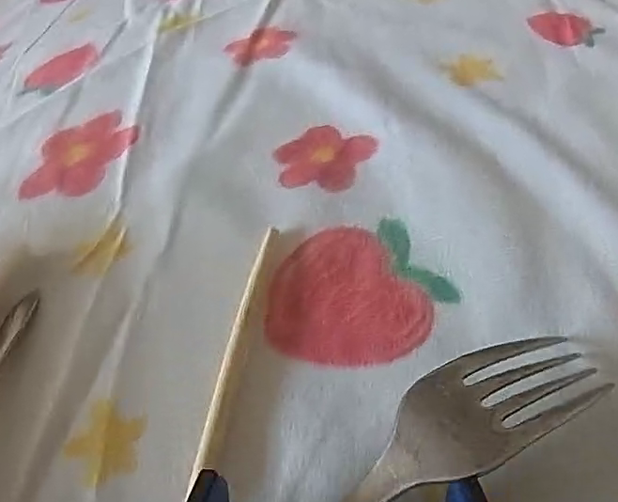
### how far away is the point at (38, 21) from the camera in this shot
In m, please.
0.371 meters

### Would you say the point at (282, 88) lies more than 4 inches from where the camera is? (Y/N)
Y

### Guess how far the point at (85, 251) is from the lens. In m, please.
0.194 meters

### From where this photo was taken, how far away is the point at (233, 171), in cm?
20.5 centimeters

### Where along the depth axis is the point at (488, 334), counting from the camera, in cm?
14.5 centimeters

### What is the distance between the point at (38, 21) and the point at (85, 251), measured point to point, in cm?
27.6 centimeters

